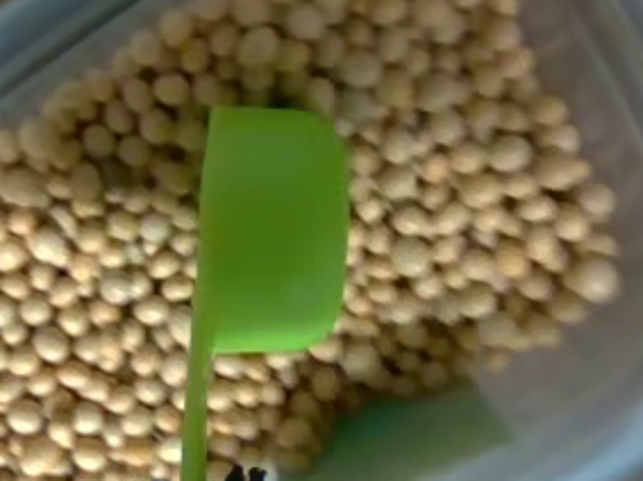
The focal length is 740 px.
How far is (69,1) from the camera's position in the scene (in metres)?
0.116

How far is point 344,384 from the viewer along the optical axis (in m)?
0.164

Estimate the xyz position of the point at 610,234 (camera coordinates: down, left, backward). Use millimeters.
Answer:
(-1, -51, -146)

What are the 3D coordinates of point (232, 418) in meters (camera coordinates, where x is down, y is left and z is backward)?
(0.038, 0.019, -0.154)

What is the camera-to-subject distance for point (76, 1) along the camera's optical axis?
0.382ft

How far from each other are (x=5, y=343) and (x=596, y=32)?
115 millimetres

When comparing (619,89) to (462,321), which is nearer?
(619,89)

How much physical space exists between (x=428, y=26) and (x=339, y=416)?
0.273 ft

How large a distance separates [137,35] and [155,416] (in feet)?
0.240

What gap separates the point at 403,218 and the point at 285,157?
3.4cm

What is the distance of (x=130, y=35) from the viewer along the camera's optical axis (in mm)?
129

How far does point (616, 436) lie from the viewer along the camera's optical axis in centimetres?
12.9

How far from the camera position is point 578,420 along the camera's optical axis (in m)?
0.133

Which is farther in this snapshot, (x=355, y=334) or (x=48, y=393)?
(x=355, y=334)

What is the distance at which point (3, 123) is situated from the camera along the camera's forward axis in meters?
0.126

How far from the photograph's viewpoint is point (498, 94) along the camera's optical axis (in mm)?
143

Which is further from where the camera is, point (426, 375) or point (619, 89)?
point (426, 375)

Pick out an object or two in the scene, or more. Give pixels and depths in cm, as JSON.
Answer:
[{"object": "green scoop", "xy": [269, 234], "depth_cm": 11.7}]
